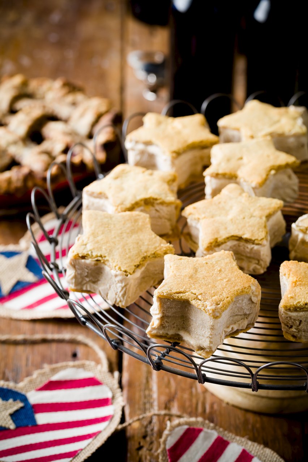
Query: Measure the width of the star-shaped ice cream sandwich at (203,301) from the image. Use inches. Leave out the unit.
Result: 3.3
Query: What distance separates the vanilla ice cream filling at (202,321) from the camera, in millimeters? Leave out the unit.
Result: 518
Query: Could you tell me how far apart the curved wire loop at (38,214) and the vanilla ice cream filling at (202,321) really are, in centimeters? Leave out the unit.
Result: 21.0
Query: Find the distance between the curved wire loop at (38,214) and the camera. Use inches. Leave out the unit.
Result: 26.1
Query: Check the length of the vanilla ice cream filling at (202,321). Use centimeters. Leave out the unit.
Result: 7.5
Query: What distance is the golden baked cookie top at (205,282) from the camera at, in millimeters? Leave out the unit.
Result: 529
